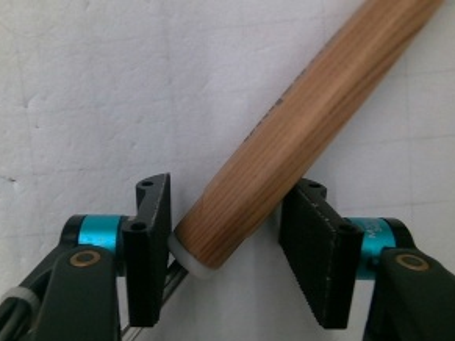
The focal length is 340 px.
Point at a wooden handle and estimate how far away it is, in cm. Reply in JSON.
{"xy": [265, 168], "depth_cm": 8.7}
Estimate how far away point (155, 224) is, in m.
0.07
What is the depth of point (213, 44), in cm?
10.2
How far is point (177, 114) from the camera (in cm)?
10.4
